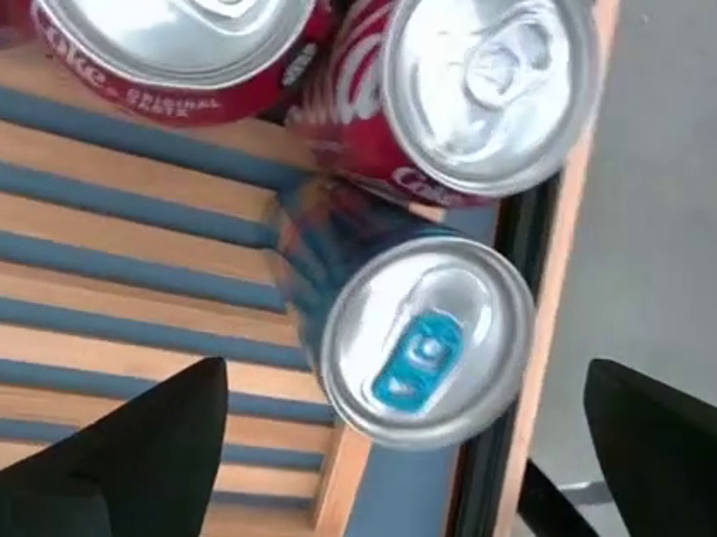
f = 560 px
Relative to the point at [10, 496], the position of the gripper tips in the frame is higher.
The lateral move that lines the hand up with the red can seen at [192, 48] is 4.2 cm left.
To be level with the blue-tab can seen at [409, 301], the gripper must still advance 1.9 cm.
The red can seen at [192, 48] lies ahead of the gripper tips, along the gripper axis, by 1.8 cm.
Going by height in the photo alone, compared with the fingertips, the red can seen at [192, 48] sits higher.
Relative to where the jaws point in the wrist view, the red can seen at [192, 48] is 6.2 cm up.
